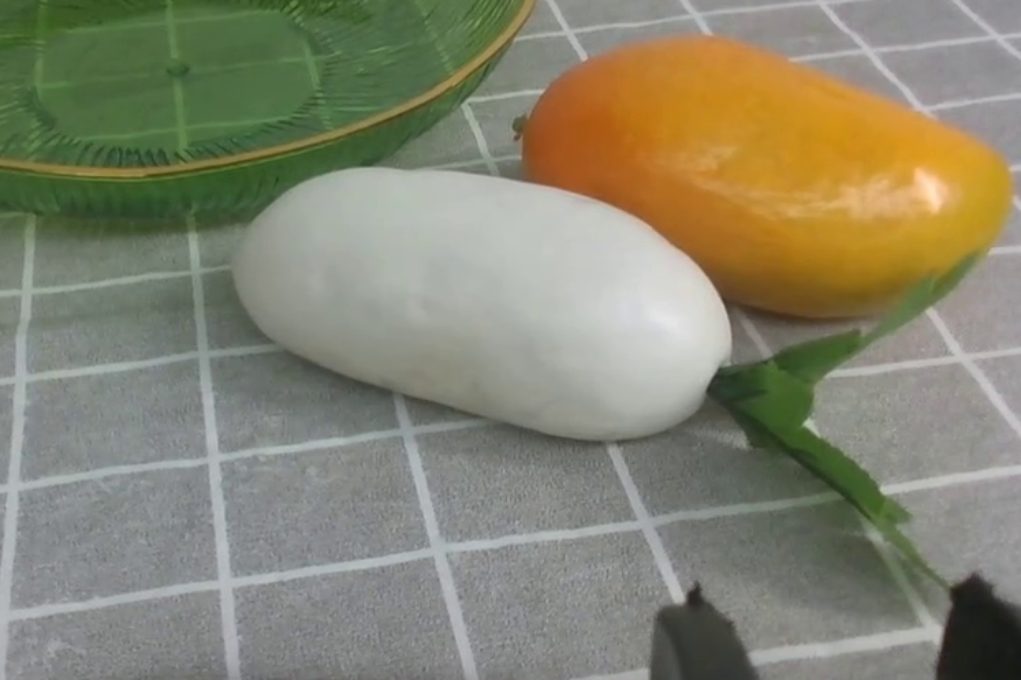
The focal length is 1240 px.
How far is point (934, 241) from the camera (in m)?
0.295
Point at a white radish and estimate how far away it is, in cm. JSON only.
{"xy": [472, 290], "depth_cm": 27.6}
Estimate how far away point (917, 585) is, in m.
0.262
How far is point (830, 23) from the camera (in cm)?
44.4
